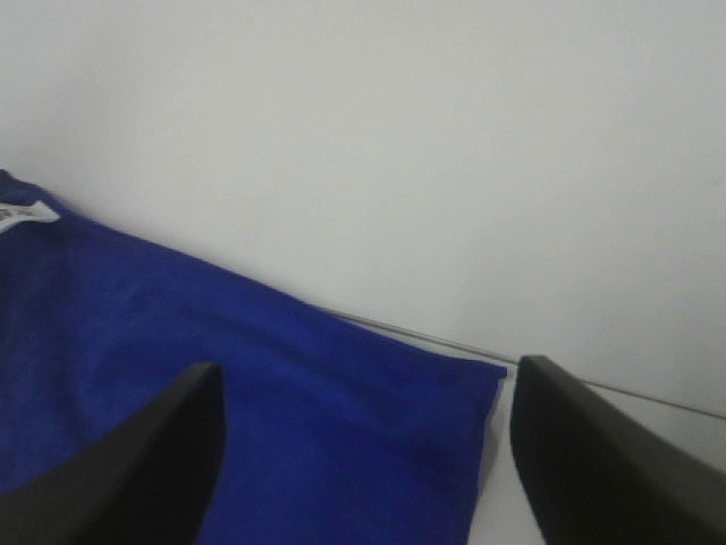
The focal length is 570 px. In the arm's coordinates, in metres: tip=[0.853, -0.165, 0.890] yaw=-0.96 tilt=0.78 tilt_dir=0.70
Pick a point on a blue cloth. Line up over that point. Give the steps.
Blue cloth: pixel (356, 426)
Spot straight below the gripper: (384, 455)
Gap right in the picture ≈ -0.014 m
Gap up in the picture ≈ 0.013 m
Picture right, in the arm's axes = (cos(yaw), sin(yaw)) = (cos(-0.96), sin(-0.96)) = (0.574, -0.819)
Picture up, in the arm's axes = (-sin(yaw), cos(yaw)) = (0.819, 0.574)
Move = gap right × picture right + gap up × picture up = -0.014 × (0.574, -0.819) + 0.013 × (0.819, 0.574) = (0.003, 0.019) m
Goal = tip + move = (0.853, -0.165) + (0.003, 0.019) = (0.856, -0.146) m
Distance to move = √(0.003² + 0.019²) = 0.019 m
Lined up before moving (within 0.02 m)? 0.019 < 0.02, so yes
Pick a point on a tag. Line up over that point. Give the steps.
Tag: pixel (14, 215)
Spot straight below the gripper: (384, 455)
Gap right in the picture ≈ -0.192 m
Gap up in the picture ≈ 0.118 m
Picture right, in the arm's axes = (cos(yaw), sin(yaw)) = (cos(-0.96), sin(-0.96)) = (0.574, -0.819)
Picture up, in the arm's axes = (-sin(yaw), cos(yaw)) = (0.819, 0.574)
Move = gap right × picture right + gap up × picture up = -0.192 × (0.574, -0.819) + 0.118 × (0.819, 0.574) = (-0.014, 0.225) m
Goal = tip + move = (0.853, -0.165) + (-0.014, 0.225) = (0.839, 0.060) m
Distance to move = √((-0.014)² + 0.225²) = 0.225 m
Lined up before moving (within 0.02 m)? 0.225 ≥ 0.02, so no
